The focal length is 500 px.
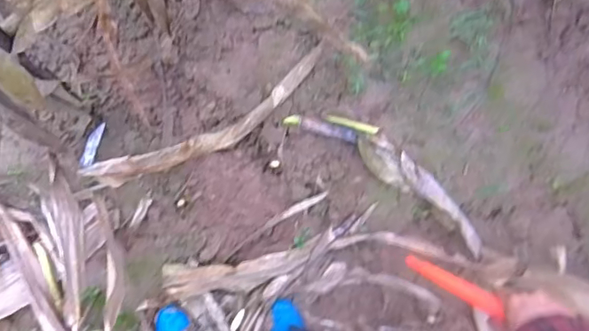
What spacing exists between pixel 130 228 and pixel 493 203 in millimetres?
885

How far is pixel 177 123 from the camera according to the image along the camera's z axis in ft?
4.110

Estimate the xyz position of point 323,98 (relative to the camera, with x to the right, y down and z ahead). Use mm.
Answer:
(72, -166, 1257)

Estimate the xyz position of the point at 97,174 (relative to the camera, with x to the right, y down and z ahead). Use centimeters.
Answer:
(-47.0, 2.1, 118.2)

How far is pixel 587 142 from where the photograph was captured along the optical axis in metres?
1.315

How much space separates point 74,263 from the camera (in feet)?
3.736

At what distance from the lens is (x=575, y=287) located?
45.20 inches

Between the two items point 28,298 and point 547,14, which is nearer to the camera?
point 28,298

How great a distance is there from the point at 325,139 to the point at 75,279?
2.196 ft

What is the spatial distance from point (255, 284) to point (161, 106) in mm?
493

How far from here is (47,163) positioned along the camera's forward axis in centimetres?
123.4

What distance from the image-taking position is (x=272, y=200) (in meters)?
1.187

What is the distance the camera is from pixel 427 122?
1.277m

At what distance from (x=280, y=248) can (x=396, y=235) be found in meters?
0.275

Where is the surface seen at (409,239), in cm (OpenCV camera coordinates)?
(26.2, 16.8, 116.5)

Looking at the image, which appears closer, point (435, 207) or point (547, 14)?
point (435, 207)

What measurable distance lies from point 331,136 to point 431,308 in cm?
46.2

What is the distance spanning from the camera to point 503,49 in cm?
132.4

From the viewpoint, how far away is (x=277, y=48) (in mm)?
1284

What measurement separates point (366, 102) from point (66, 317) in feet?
2.845

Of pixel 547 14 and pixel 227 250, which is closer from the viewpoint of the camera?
pixel 227 250
